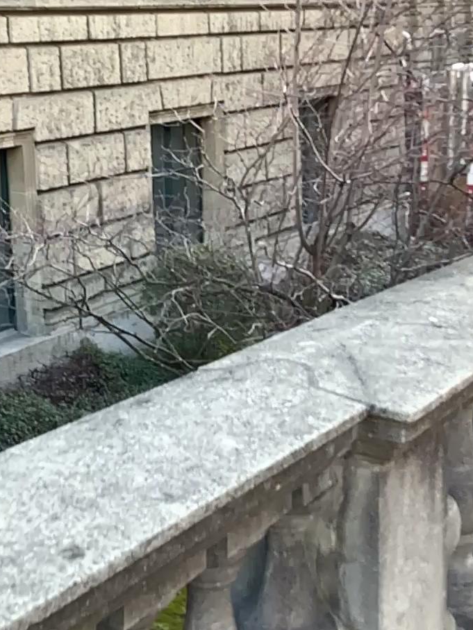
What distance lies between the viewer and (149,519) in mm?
1367

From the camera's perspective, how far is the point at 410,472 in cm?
212

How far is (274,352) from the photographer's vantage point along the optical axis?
2081mm

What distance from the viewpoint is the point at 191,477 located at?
1.50m

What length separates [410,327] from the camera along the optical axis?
7.47 feet

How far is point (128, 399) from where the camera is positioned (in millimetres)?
1789

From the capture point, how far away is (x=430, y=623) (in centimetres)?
222
